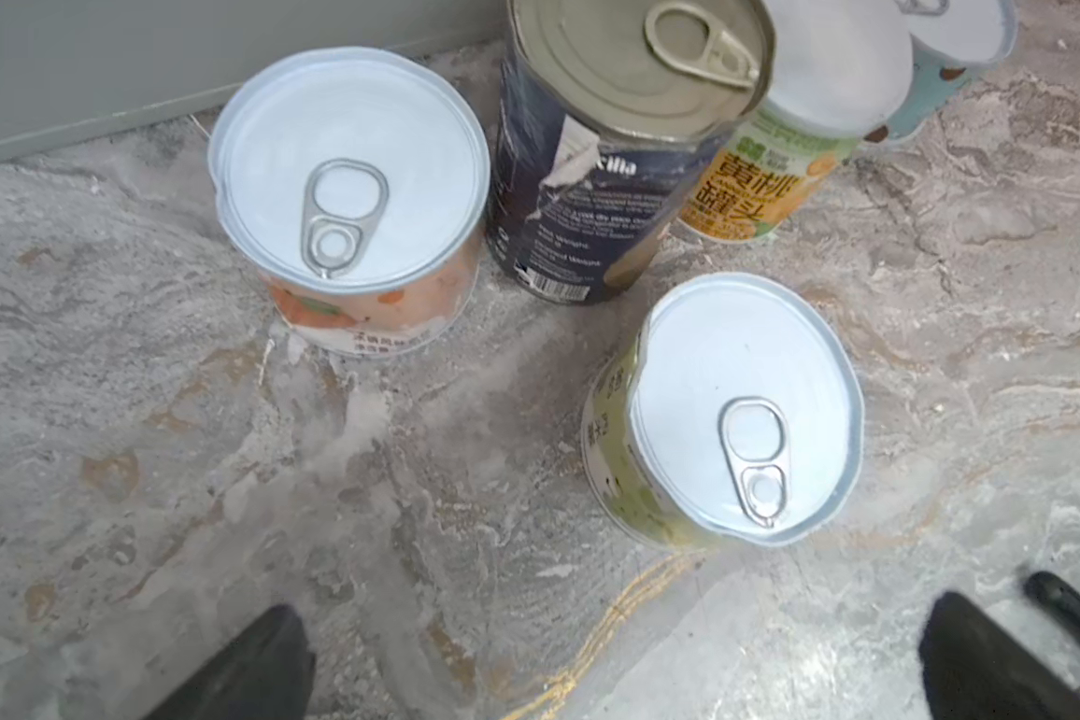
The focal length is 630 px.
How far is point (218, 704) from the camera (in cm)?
7.4
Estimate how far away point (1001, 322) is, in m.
0.298
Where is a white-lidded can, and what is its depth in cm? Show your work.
Location: (348, 148)
Endpoints: (257, 266), (475, 117)
Span in pixels = √((475 − 257)² + (266 − 117)²) = 264 px
Actual span ≈ 7.1 cm
Distance = focal length × actual span / span in pixels = 630 × 7.1 / 264 = 16.9 cm
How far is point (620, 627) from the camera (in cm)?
20.9
